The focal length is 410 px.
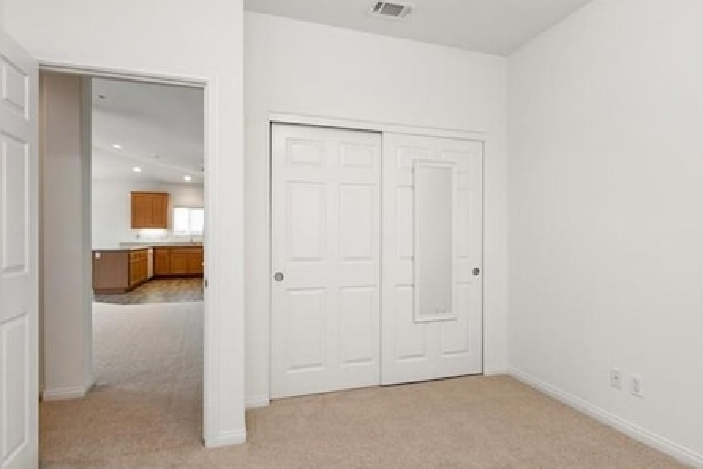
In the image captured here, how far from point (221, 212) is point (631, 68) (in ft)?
8.65

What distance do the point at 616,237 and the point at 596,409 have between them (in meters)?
1.17

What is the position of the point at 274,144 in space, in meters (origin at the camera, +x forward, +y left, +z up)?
(3.09, 0.57, 0.67)

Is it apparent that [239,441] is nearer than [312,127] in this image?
Yes

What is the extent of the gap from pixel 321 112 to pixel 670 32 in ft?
7.31

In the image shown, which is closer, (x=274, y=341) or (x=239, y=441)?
(x=239, y=441)

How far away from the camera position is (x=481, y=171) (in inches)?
143

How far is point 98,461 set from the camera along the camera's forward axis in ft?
7.39

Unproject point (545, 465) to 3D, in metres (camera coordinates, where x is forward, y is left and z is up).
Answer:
(2.14, -1.04, -1.23)

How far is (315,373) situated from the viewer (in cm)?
318

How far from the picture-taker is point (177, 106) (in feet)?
17.6

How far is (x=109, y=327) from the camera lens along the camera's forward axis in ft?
18.3

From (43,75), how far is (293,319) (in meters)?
2.64

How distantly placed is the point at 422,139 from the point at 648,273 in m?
1.89

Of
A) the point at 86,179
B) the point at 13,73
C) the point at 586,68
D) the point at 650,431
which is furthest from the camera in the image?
the point at 86,179

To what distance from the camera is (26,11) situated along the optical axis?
7.24 feet

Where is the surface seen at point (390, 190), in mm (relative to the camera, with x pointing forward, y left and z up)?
(3367, -331, 360)

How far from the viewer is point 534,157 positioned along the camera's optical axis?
3.33m

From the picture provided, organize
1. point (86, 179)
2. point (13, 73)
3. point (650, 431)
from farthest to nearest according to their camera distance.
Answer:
point (86, 179)
point (650, 431)
point (13, 73)

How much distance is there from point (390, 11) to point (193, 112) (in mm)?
3537

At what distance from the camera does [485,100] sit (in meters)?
3.62

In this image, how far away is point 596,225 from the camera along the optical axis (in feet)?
9.03

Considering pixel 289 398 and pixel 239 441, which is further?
pixel 289 398
